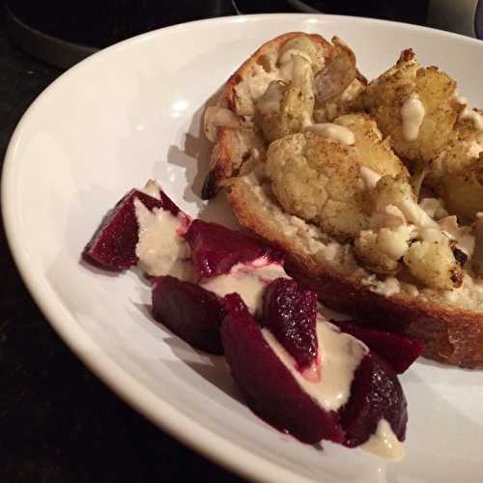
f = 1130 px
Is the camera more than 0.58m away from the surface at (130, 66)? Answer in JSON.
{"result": false}

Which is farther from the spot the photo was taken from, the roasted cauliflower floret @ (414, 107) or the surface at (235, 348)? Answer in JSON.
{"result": "roasted cauliflower floret @ (414, 107)"}

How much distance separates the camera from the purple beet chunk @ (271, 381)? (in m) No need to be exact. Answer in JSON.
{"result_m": 0.33}

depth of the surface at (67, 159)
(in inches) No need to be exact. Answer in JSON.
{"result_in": 16}

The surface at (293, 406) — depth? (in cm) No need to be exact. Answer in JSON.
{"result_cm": 33}

